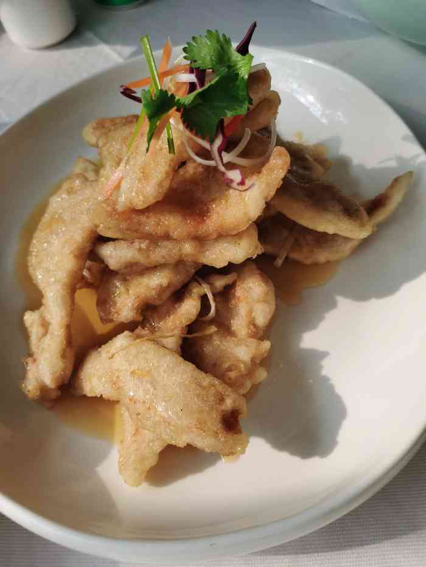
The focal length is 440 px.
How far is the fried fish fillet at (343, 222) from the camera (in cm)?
24.4
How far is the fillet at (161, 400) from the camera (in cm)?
19.8
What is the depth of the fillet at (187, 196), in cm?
22.1
